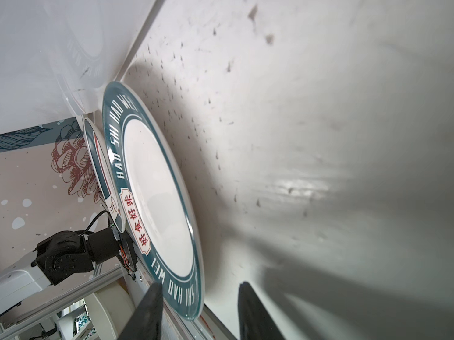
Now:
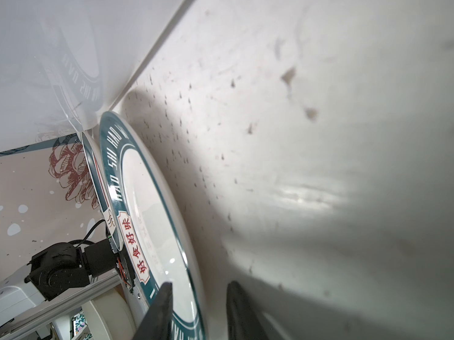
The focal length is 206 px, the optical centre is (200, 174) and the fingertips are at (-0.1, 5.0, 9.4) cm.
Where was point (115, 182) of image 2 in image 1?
[117, 159]
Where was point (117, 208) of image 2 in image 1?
[119, 186]
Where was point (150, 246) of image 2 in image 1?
[151, 221]
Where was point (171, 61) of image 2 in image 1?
[165, 26]
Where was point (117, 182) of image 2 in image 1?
[119, 159]
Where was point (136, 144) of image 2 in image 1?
[140, 107]
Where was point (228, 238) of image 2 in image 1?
[217, 177]
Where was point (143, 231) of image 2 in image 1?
[145, 207]
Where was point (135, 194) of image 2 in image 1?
[136, 168]
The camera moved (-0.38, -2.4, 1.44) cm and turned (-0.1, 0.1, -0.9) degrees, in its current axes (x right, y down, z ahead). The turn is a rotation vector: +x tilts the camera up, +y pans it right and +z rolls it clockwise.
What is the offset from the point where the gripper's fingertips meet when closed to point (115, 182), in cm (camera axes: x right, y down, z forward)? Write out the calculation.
In image 1: (117, 159)
Lens distortion: small, but non-square pixels can throw off triangulation
Estimated depth ≈ 18.4 cm
Right of the camera = (x − centre x) × depth / focal length = (115 − 200) × 18.4 / 206 = -7.6 cm
Down from the camera = (y − centre y) × depth / focal length = (182 − 174) × 18.4 / 206 = 0.7 cm
From the fingertips = (right, down, depth) − fingertips = (-7.6, 0.7, 18.4) − (-0.1, 5.0, 9.4) = (-7.5, -4.3, 9.0) cm
Would the fingertips close on that exact spot? no
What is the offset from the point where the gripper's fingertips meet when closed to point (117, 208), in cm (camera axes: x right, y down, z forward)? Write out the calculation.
In image 1: (119, 186)
Lens distortion: small
With the camera's turn undone = (119, 186) rotated by (0.1, -0.1, 0.9) degrees = (118, 184)
Disparity in y = 184 − 208 = -24 px
Pixels from centre = 184 − 174 = 10 px
Depth = (focal length × move down − pixels from centre × move ahead) / disparity = (206 × (-2.4) − 10 × 1.44) / (-24) = (-494.4 − 14.4) / (-24) = -508.8 / (-24) = 21.2 cm
Right of the camera ≈ -8.6 cm
Down from the camera ≈ 3.3 cm
From the fingertips = (right, down, depth) − fingertips = (-8.6, 3.3, 21.2) − (-0.1, 5.0, 9.4) = (-8.5, -1.7, 11.8) cm
Would the fingertips close on that exact spot? no
